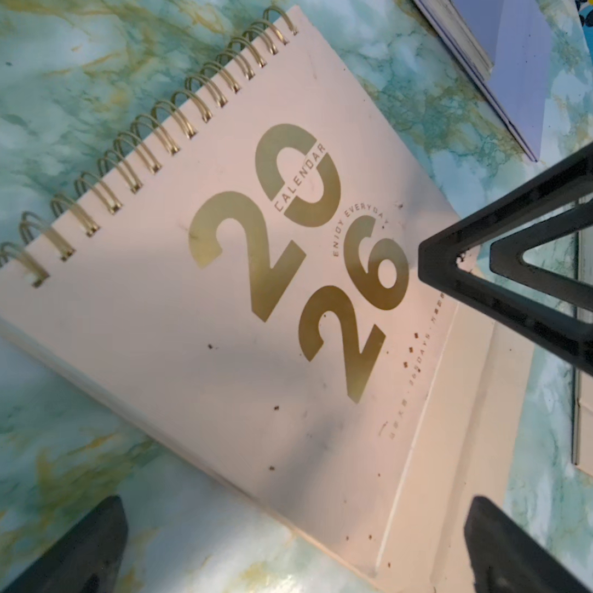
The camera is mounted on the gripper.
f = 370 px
fingertips to the central peach-beige spiral-bound calendar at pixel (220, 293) (inches) = 2.5
